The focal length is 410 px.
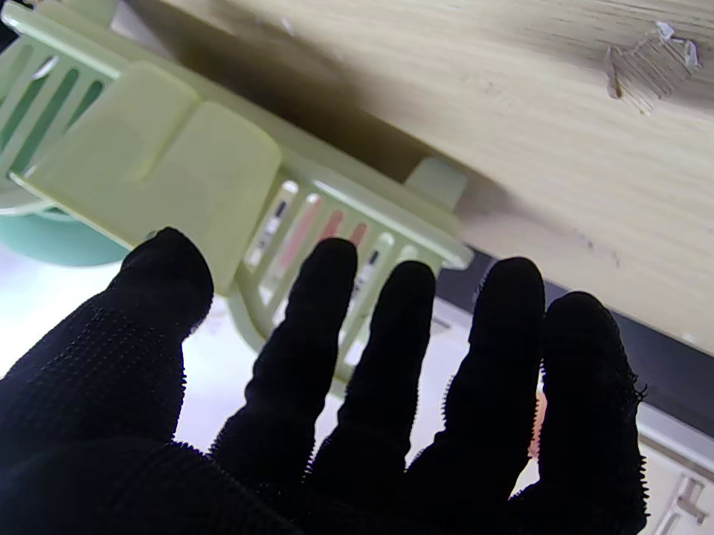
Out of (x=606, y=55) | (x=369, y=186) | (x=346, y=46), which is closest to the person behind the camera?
(x=606, y=55)

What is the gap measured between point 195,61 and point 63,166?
233 millimetres

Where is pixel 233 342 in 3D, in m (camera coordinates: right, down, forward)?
(-0.252, 0.153, 0.814)

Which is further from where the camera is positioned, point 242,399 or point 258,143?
point 242,399

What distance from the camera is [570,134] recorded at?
198 millimetres

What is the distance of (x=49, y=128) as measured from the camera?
0.290 metres

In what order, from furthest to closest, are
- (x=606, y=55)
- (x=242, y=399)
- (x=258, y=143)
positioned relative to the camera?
(x=242, y=399) > (x=258, y=143) > (x=606, y=55)

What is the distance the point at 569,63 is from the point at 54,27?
33.6cm

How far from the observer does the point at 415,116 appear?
0.879 ft

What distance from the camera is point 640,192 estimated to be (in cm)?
21.7

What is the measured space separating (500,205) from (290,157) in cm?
18.1

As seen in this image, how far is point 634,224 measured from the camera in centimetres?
25.7

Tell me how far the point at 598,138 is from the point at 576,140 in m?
0.012

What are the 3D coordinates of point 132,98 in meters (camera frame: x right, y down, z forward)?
(-0.131, -0.099, 0.234)

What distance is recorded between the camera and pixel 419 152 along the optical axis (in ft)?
1.081

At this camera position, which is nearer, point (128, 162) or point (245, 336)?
point (128, 162)

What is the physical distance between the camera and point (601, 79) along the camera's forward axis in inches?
6.05

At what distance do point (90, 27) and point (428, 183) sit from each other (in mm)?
276

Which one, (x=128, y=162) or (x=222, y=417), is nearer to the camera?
(x=128, y=162)

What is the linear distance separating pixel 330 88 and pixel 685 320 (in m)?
0.398

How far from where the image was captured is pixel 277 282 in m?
0.300

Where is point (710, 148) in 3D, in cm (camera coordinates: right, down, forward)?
(13.4, -4.5, 15.9)

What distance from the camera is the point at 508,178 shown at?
289 mm
